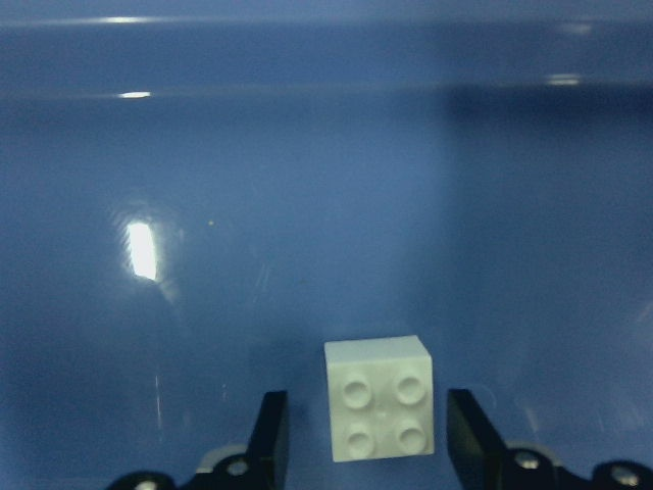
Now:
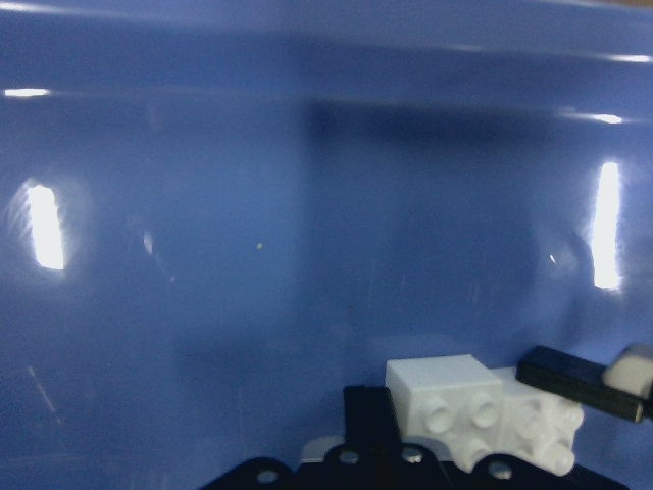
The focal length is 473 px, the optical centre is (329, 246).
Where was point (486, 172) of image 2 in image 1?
[414, 146]
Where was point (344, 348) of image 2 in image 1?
[280, 327]
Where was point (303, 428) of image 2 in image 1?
[246, 407]
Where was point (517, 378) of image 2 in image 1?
on the gripper
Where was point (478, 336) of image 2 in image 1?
[426, 318]
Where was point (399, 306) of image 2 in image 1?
[334, 285]
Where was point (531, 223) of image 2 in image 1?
[474, 197]
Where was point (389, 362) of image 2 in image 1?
[326, 343]
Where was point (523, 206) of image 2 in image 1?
[463, 180]
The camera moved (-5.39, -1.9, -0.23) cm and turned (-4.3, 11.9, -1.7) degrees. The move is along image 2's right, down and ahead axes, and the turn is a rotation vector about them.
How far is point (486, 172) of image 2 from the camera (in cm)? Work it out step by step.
In image 1: (414, 146)
Lens distortion: small
With the camera's turn undone = (414, 146) rotated by (4.3, -11.9, 1.7) degrees = (319, 111)
Disparity in x = 319 - 486 = -167 px
Pixels from centre = 319 - 329 = -10 px
Depth = (focal length × move right - pixels from centre × move ahead) / disparity = (473 × (-5.39) - (-10) × (-0.23)) / (-167) = (-2549.47 - 2.3) / (-167) = -2551.77 / (-167) = 15.3 cm
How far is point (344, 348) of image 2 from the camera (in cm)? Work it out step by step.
In image 1: (280, 327)
Lens distortion: small
With the camera's turn undone = (280, 327) rotated by (4.3, -11.9, 1.7) degrees = (176, 291)
Disparity in x = 176 - 344 = -168 px
Pixels from centre = 176 - 329 = -153 px
Depth = (focal length × move right - pixels from centre × move ahead) / disparity = (473 × (-5.39) - (-153) × (-0.23)) / (-168) = (-2549.47 - 35.19) / (-168) = -2584.66 / (-168) = 15.4 cm
